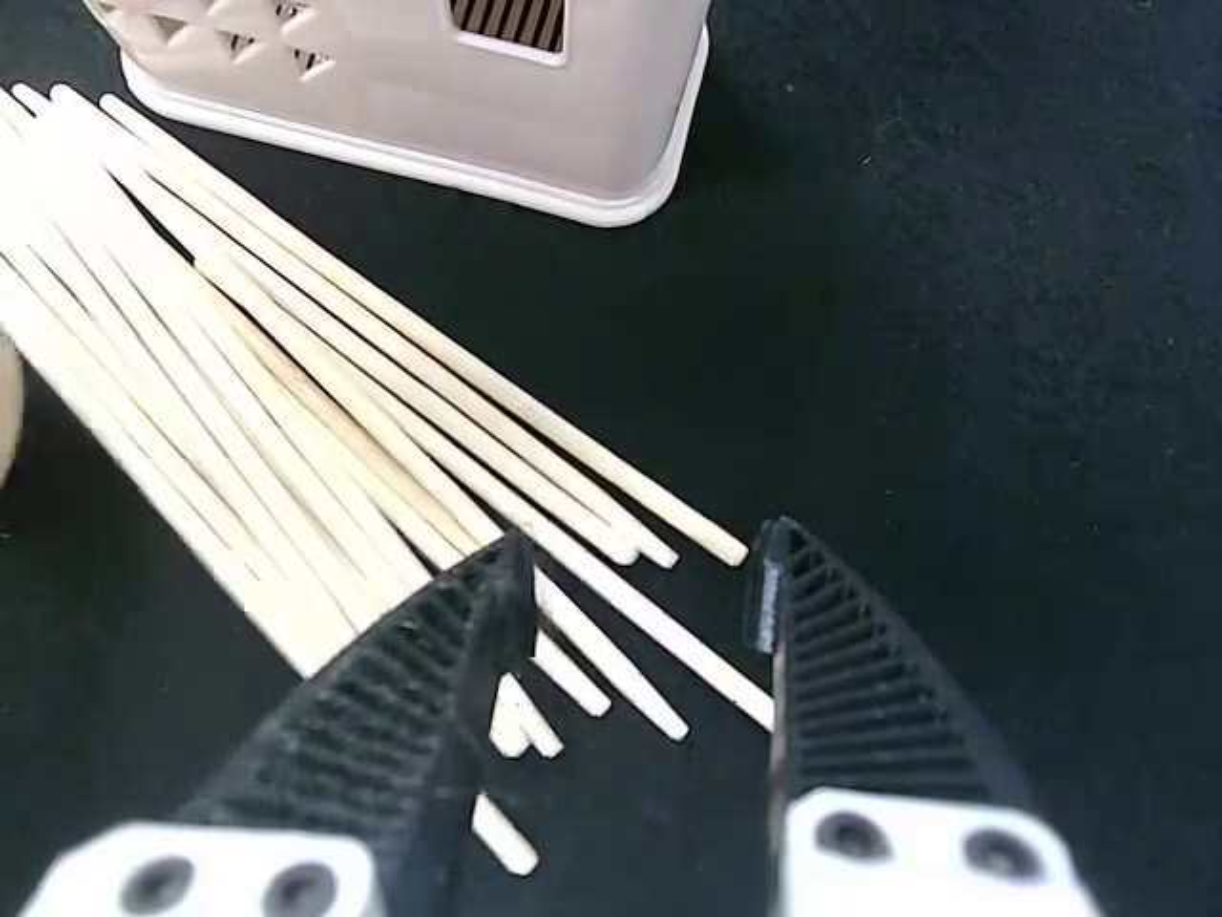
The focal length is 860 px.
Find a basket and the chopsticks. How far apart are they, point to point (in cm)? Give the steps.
Basket: at (421, 85), depth ≈ 18.2 cm
Chopsticks: at (287, 421), depth ≈ 20.0 cm
Difference across the image ≈ 7.8 cm
Depth difference = 20.0 - 18.2 = 1.8 cm
Total distance = √(difference across the image² + depth difference²) = √(7.8² + 1.8²) = 8.0 cm
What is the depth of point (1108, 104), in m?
0.232
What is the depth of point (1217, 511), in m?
0.208
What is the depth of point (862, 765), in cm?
8.9
